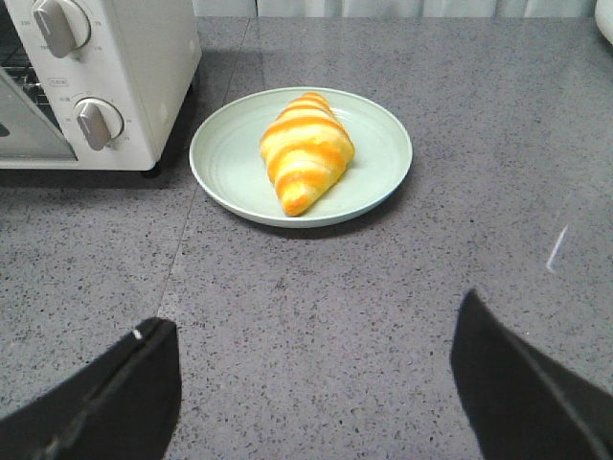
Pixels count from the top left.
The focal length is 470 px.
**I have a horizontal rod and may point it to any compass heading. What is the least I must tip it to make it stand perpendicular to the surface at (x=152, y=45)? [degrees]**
0

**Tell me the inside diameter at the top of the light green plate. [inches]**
7.3

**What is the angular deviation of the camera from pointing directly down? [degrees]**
44

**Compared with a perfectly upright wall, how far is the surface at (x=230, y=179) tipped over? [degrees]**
85

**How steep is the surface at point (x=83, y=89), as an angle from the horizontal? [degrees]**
87

